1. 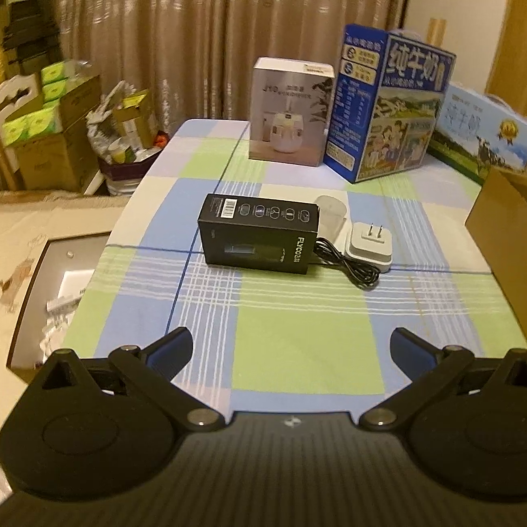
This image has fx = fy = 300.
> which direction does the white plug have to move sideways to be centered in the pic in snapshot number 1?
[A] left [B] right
[A]
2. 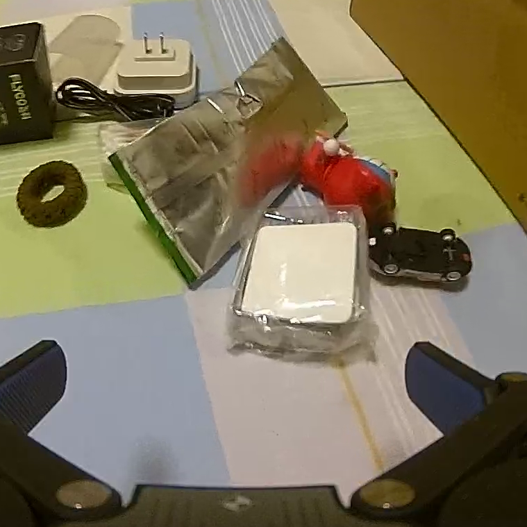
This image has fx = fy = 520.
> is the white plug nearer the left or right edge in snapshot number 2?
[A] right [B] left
[B]
